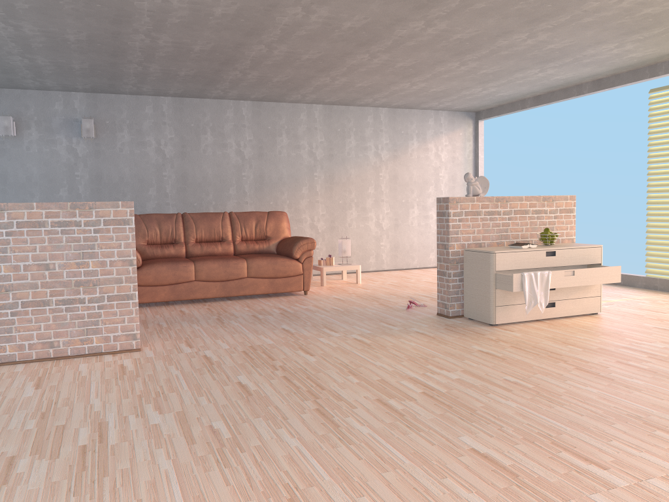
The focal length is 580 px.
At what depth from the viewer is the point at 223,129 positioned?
7.85 metres

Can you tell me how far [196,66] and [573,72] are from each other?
4219mm

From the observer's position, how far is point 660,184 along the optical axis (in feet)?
20.8

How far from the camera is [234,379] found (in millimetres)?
3370

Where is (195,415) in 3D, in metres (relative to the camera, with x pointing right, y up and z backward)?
(-0.67, -0.79, -2.79)

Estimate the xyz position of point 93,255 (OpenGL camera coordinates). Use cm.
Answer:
(-164, -3, -395)

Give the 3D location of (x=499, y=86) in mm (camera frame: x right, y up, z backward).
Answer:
(2086, 2078, -7326)

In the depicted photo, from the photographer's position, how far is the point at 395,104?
8.49 m

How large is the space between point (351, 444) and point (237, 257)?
14.3 ft

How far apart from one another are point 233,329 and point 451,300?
74.0 inches

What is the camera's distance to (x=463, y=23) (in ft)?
15.6

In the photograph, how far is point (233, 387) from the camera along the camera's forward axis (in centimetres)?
321

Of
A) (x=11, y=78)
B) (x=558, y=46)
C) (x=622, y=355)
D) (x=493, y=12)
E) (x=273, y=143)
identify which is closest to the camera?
(x=622, y=355)

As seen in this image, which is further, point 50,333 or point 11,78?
point 11,78

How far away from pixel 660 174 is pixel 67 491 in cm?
643

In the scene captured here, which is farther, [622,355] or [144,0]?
[144,0]

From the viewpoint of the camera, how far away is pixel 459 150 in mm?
9254

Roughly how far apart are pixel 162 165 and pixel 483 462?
20.8 feet

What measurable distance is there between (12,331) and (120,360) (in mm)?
718

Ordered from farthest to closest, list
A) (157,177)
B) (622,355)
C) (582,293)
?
1. (157,177)
2. (582,293)
3. (622,355)

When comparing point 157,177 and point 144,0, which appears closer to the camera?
point 144,0

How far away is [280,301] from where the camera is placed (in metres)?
6.21

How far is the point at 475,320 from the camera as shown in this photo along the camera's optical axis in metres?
4.95
